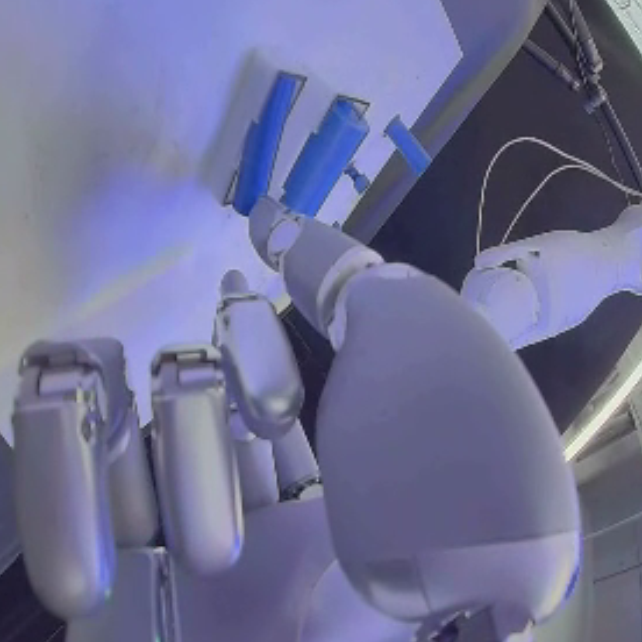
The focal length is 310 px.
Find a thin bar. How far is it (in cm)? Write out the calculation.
Position in the image: (266, 140)
Edges: (238, 213), (288, 73)
Apparent size = sqrt((288 - 238)^2 + (213 - 73)^2) = 149 px
Actual size ≈ 5.2 cm
Distance from the camera = focal length * actual size / apparent size = 310 * 5.2 / 149 = 10.8 cm
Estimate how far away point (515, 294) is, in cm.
32.0
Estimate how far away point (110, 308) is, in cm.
12.8
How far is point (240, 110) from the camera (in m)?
0.108
